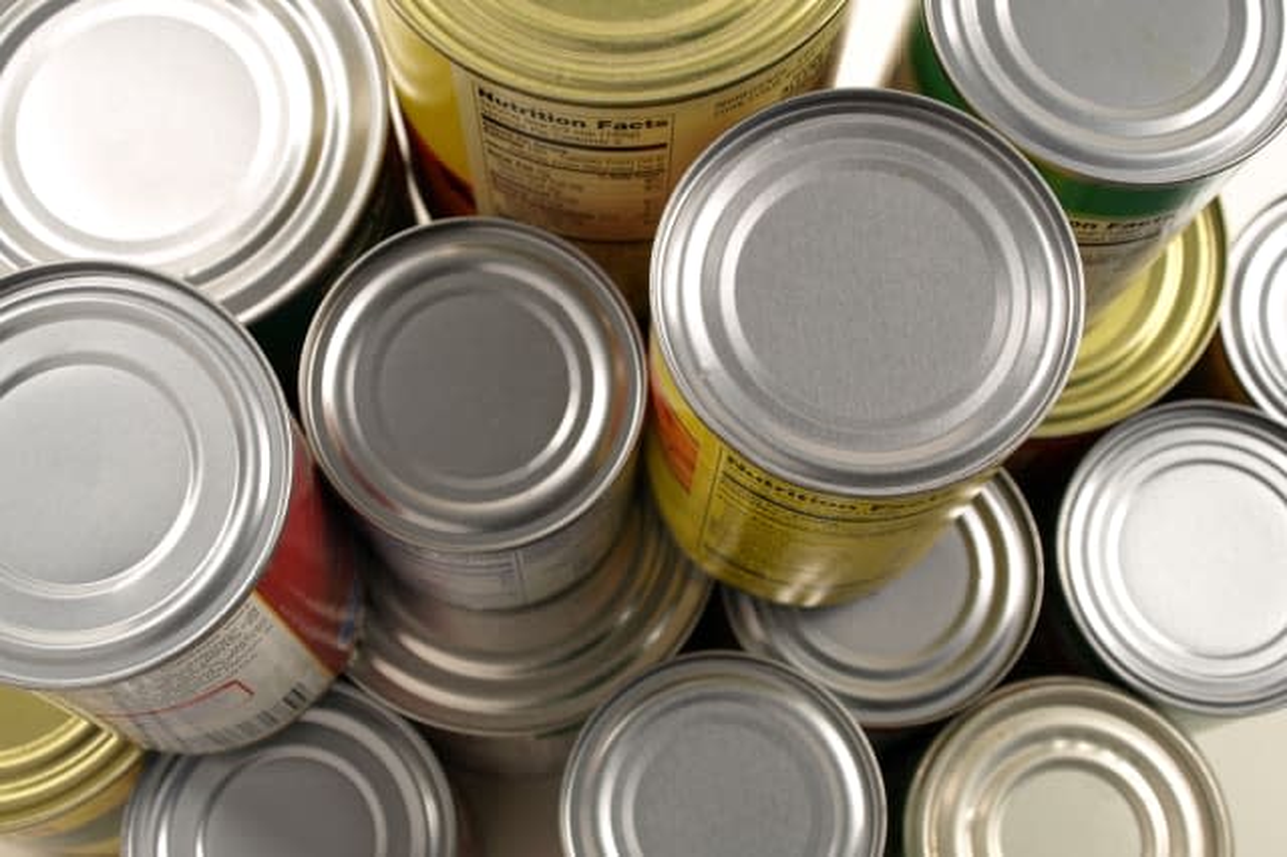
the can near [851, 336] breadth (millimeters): 75
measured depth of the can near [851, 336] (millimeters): 358
